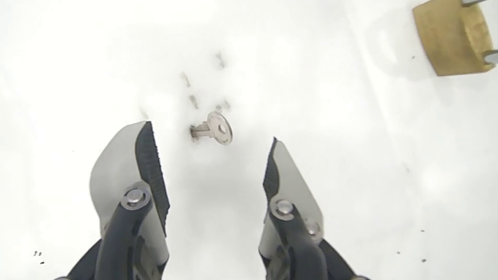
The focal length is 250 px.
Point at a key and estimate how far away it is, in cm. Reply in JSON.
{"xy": [217, 129], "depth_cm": 15.5}
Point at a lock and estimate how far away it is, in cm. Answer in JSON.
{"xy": [451, 37], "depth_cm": 12.4}
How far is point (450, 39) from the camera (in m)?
0.125
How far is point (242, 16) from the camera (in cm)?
14.6
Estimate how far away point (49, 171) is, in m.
0.169
